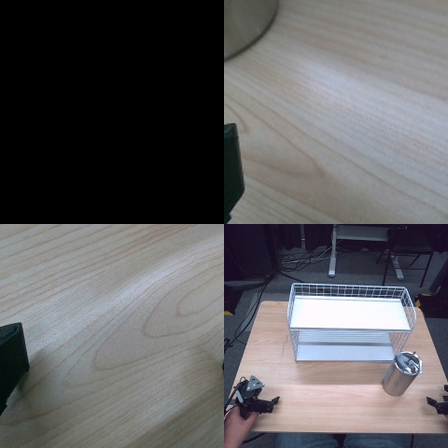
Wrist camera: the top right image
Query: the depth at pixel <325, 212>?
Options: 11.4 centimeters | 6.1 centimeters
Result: 11.4 centimeters
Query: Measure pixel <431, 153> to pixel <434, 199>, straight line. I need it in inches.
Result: 0.7 inches
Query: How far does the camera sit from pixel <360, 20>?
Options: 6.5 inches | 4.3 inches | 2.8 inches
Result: 6.5 inches
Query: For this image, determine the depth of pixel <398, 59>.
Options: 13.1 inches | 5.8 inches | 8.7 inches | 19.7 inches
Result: 5.8 inches
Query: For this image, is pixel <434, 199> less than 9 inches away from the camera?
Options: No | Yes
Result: Yes
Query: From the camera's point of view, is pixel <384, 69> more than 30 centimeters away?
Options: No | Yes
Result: No
